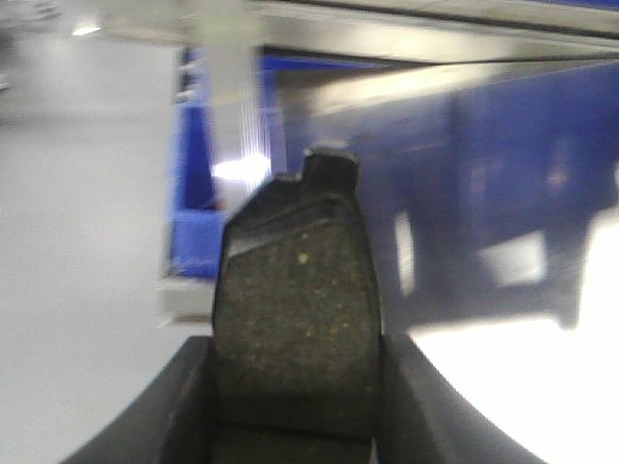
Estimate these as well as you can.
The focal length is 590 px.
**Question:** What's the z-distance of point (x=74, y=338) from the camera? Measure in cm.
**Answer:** 148.4 cm

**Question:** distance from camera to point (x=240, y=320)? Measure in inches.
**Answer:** 4.3 in

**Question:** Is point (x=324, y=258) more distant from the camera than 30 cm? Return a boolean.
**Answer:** false

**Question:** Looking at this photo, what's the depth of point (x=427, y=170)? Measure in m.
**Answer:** 0.532 m

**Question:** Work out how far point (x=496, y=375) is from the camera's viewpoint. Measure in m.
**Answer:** 0.365 m

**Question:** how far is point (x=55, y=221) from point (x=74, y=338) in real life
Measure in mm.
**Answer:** 463 mm

